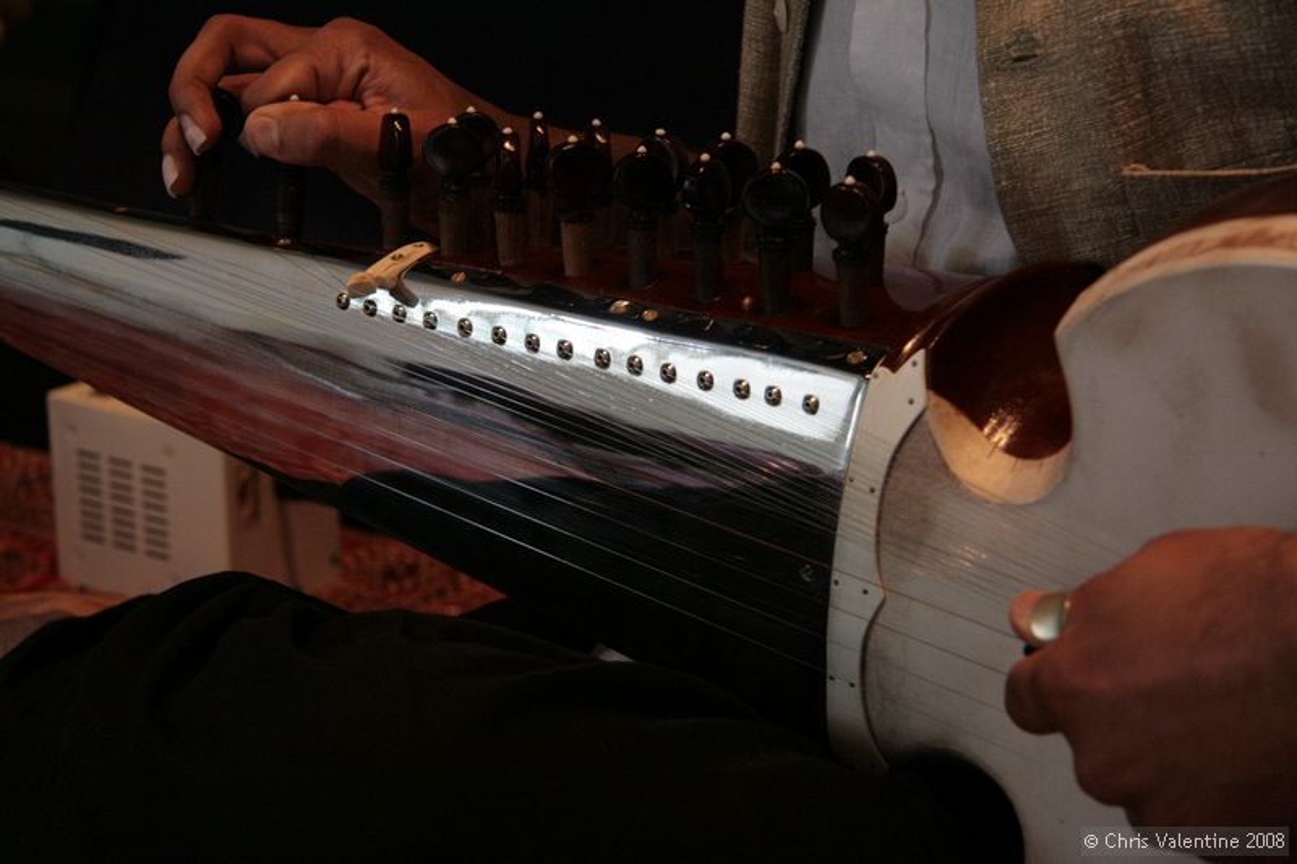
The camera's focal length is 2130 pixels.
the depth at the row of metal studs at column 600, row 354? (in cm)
80 centimeters

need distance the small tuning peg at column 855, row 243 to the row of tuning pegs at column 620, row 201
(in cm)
13 centimeters

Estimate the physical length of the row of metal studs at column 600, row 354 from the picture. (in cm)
18 centimeters

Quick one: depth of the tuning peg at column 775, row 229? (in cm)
78 centimeters

